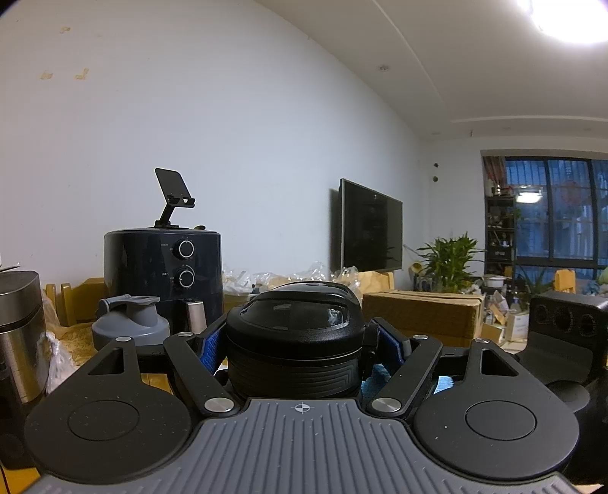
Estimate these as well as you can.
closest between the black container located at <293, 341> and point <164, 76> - the black container located at <293, 341>
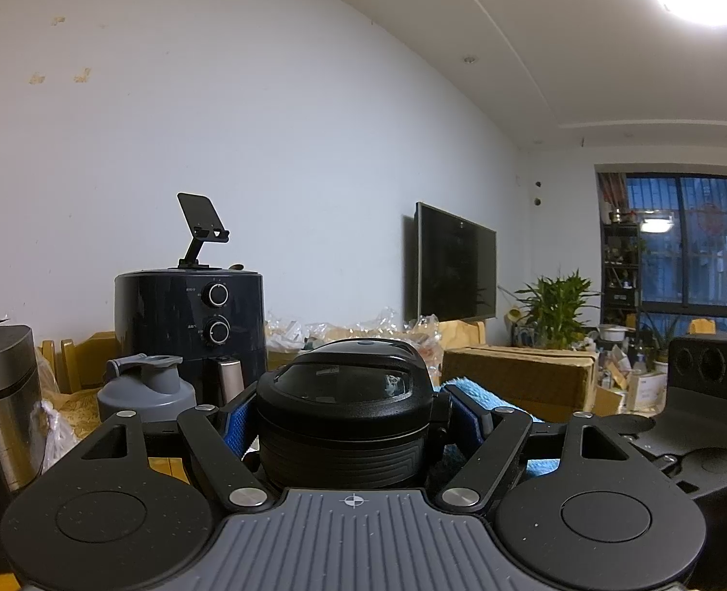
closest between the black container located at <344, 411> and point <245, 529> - point <245, 529>
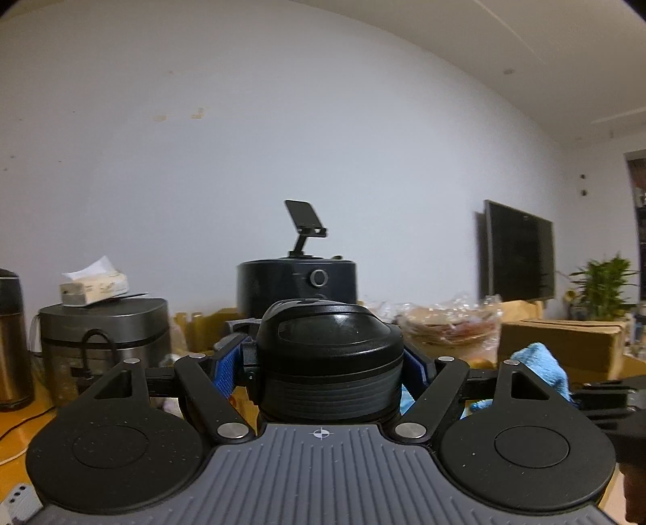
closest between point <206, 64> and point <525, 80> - point <206, 64>
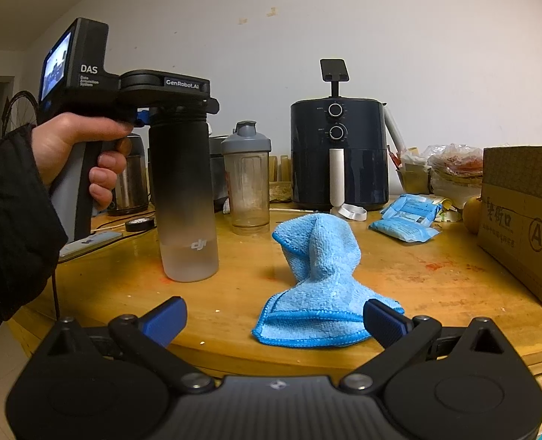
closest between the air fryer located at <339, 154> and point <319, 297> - point <319, 297>
